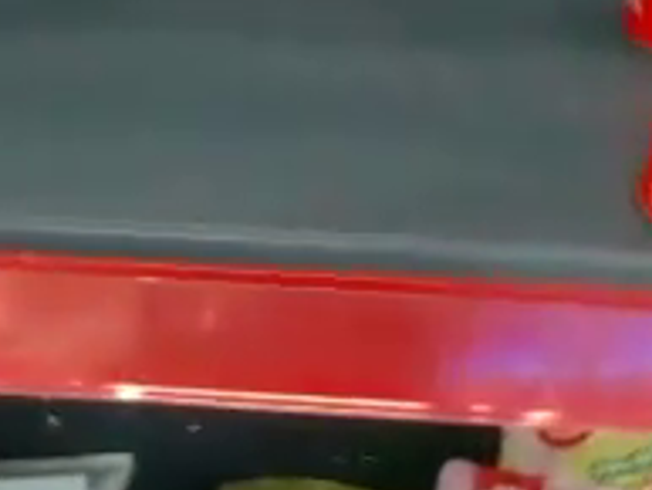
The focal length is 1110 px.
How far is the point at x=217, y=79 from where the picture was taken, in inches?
15.7 in
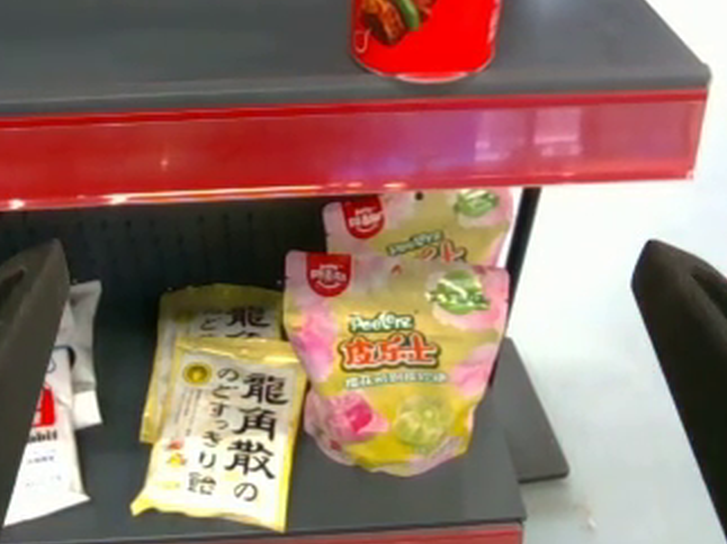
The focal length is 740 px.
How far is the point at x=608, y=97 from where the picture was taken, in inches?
13.5 in
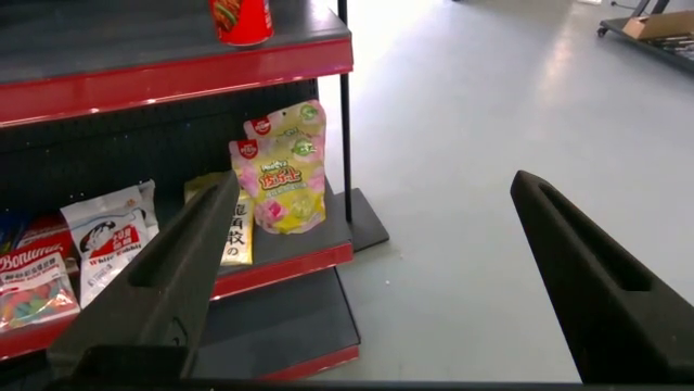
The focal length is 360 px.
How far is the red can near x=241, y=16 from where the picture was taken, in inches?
15.4 in
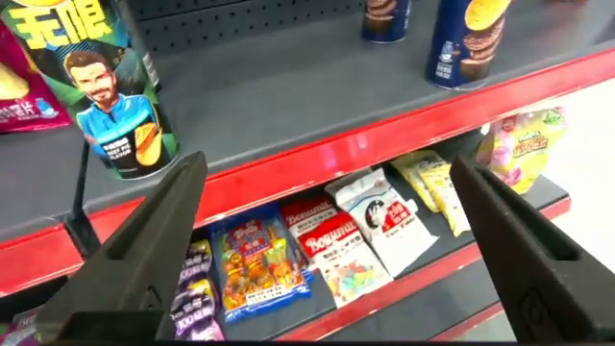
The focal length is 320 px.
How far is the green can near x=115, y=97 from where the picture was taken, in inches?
9.0 in
